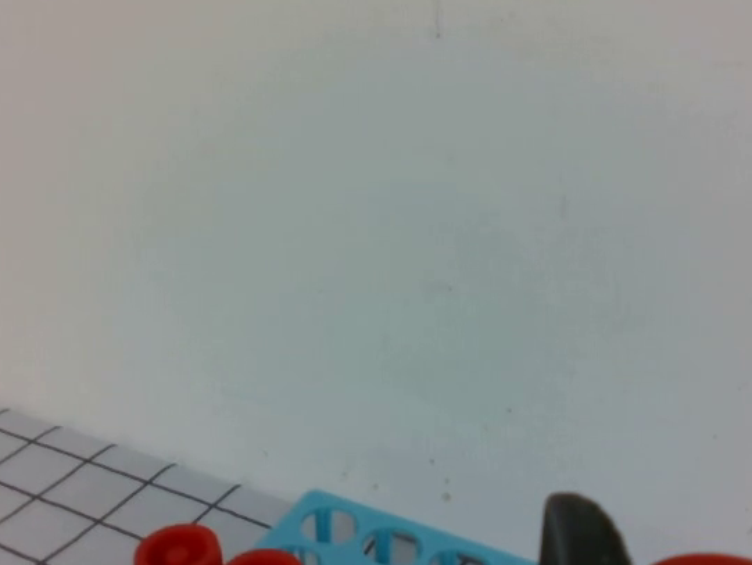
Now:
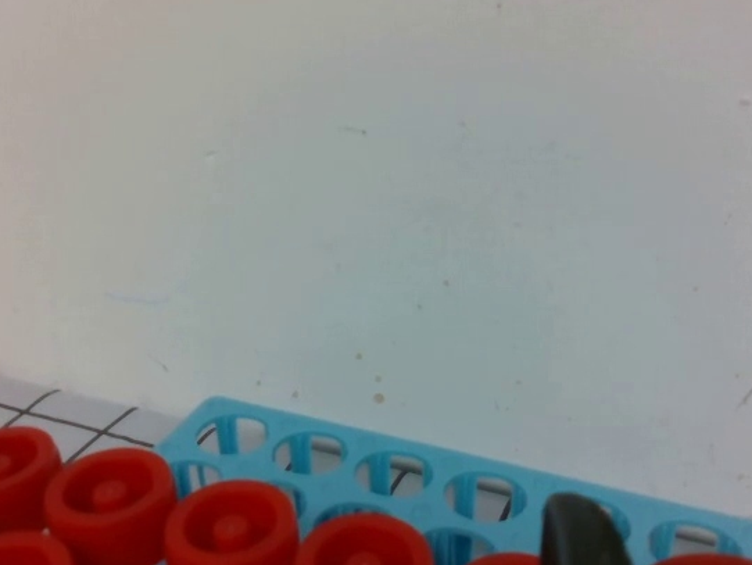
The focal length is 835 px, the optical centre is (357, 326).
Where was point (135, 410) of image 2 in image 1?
[239, 487]
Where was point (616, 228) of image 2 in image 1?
[650, 385]
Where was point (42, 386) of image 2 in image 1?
[161, 460]
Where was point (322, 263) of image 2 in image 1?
[407, 386]
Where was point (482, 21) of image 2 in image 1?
[547, 219]
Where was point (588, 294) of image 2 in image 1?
[626, 433]
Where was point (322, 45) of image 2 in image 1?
[419, 222]
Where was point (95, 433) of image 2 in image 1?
[206, 506]
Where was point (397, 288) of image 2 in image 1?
[468, 411]
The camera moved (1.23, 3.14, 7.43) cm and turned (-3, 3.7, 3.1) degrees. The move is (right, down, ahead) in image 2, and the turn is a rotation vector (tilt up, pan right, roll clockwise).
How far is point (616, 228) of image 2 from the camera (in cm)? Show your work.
Match in image 1: (650, 385)
Lens distortion: small
With the camera's turn undone = (650, 385) rotated by (3, -3.7, -3.1) degrees = (592, 326)
Parallax in y = 326 - 228 = 98 px
Pixels from centre = 326 - 326 = 0 px
Depth = (focal length * move down - pixels from centre * move ahead) / parallax = (835 * 3.14 - 0 * 7.43) / 98 = (2621.9 - 0) / 98 = 2621.9 / 98 = 26.8 cm
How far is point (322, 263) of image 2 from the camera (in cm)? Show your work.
Match in image 1: (407, 386)
Lens distortion: small
With the camera's turn undone = (407, 386) rotated by (3, -3.7, -3.1) degrees = (355, 341)
Parallax in y = 341 - 263 = 78 px
Pixels from centre = 341 - 326 = 15 px
Depth = (focal length * move down - pixels from centre * move ahead) / parallax = (835 * 3.14 - 15 * 7.43) / 78 = (2621.9 - 111.45) / 78 = 2510.45 / 78 = 32.2 cm
